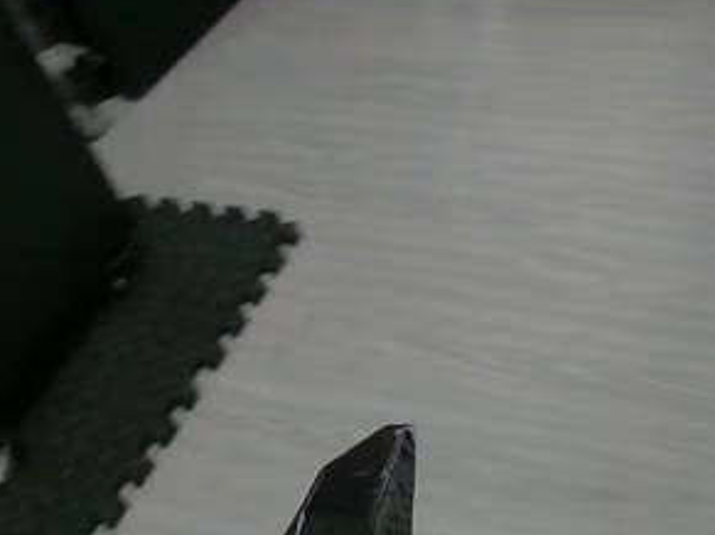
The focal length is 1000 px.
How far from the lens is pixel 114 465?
112.1cm

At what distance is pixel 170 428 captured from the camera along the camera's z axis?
1.141 metres

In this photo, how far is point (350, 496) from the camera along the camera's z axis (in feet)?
0.297

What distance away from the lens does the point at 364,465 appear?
0.098 metres

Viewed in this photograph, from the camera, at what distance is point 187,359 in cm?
121.2
